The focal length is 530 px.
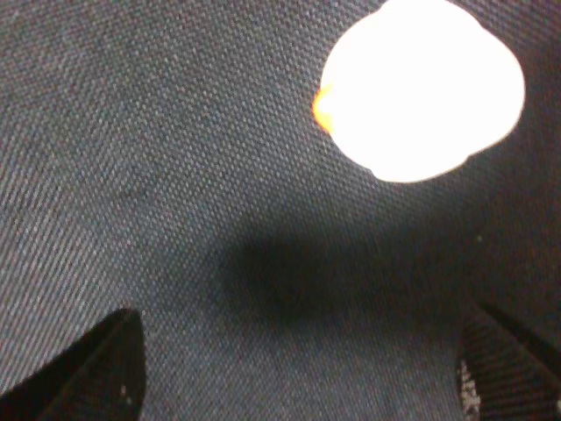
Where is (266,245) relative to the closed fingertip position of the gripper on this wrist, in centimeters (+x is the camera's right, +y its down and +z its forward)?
(-1.0, -2.0, 4.6)

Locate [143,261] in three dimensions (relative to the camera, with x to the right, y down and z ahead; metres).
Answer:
(-0.045, 0.015, 0.171)

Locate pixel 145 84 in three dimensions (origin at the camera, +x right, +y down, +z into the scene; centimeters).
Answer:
(-4.0, -3.7, 15.2)

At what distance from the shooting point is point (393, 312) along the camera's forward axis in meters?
0.179

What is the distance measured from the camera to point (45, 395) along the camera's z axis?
85 millimetres

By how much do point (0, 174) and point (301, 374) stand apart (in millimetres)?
117

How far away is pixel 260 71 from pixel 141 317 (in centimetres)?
8.9

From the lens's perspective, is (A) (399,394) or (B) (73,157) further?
(A) (399,394)

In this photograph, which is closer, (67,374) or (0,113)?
(67,374)

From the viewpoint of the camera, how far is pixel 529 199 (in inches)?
6.55

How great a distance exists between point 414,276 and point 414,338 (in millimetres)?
24

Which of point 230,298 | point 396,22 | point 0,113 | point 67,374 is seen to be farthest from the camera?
point 230,298

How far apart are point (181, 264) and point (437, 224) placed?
3.27 inches

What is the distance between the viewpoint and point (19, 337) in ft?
0.591

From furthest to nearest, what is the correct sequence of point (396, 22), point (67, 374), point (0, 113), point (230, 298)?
point (230, 298), point (0, 113), point (396, 22), point (67, 374)

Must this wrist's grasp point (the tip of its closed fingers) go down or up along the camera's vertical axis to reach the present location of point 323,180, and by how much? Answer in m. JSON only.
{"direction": "up", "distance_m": 0.040}

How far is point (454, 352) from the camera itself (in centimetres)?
18.5

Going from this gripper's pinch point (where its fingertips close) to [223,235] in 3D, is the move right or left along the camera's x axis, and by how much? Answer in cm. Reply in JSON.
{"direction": "left", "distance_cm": 2.3}

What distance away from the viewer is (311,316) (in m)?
0.179

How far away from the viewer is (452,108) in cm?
13.3

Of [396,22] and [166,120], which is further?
[166,120]

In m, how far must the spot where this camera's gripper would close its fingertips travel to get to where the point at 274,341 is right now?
0.061

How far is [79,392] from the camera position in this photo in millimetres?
90

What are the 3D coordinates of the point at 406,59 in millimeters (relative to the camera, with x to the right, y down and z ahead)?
(29, -37, 129)

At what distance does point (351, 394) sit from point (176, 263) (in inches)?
3.11

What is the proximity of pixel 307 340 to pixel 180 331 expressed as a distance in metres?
0.043

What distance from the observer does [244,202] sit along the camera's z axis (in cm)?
16.5
